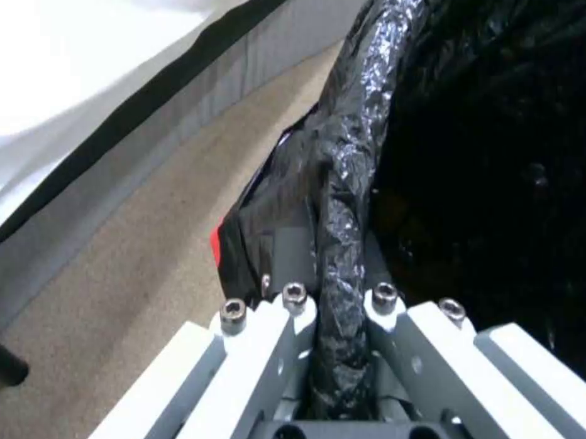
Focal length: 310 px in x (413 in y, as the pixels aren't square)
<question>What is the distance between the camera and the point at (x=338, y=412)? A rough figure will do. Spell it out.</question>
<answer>Nine centimetres.</answer>
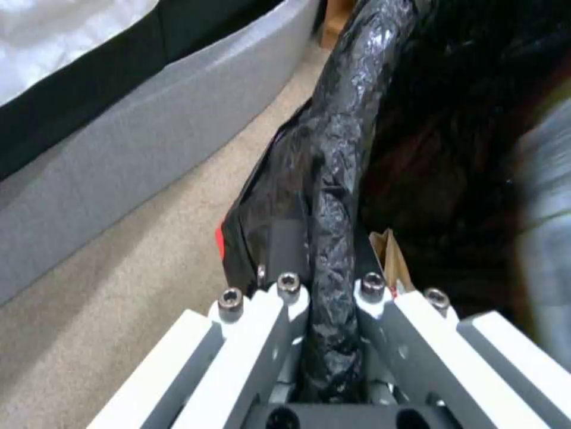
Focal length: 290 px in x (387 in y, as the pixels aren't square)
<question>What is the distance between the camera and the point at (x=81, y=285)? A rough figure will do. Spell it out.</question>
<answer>Fifty centimetres.</answer>
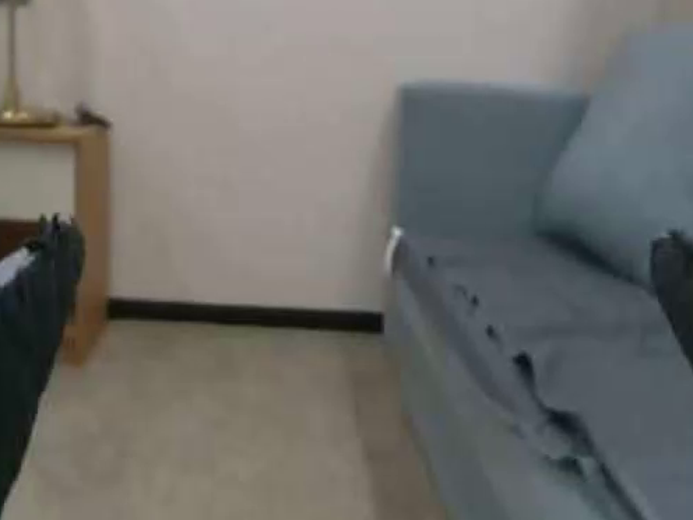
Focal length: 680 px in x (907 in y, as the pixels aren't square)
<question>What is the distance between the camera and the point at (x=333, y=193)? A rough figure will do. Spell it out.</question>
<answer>Two hundred two centimetres.</answer>
